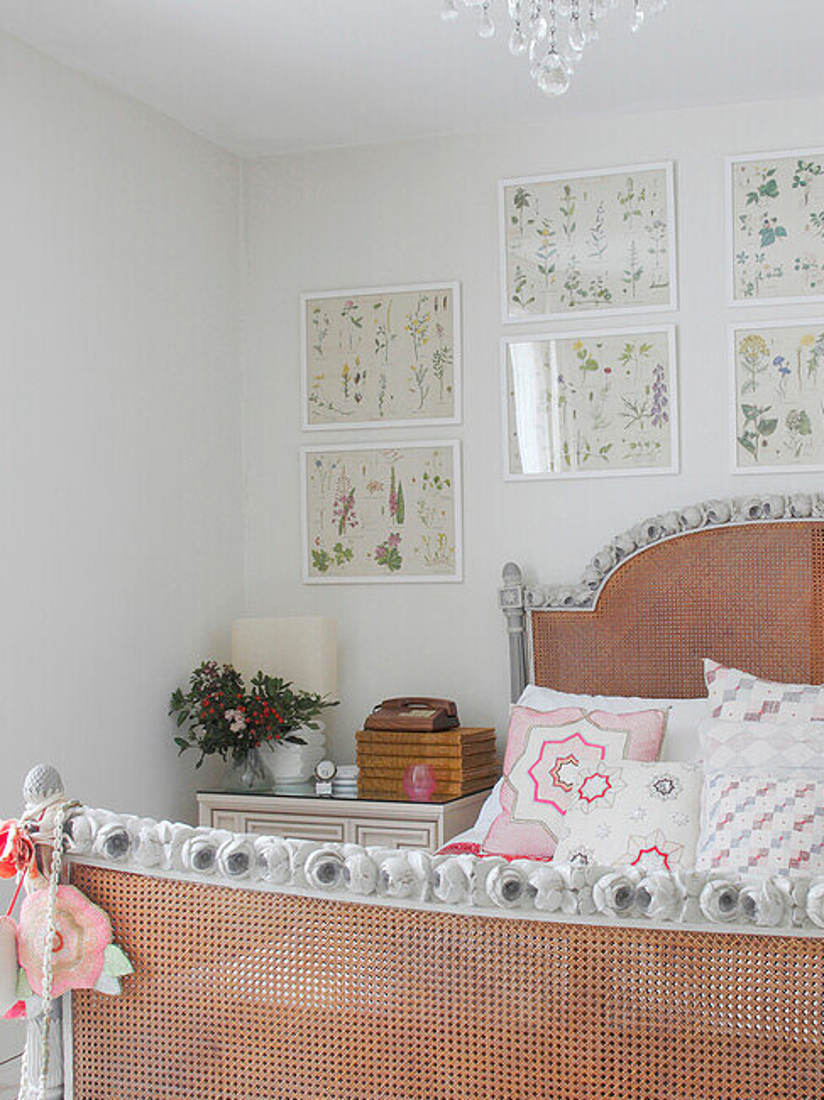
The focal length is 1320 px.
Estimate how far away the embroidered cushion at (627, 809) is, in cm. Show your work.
Endpoints: (564, 816), (699, 816)
True size ~ 30.7 cm
Apparent size = 699 - 564 = 135 px
Depth = focal length * true size / apparent size = 1320 * 30.7 / 135 = 300.2 cm
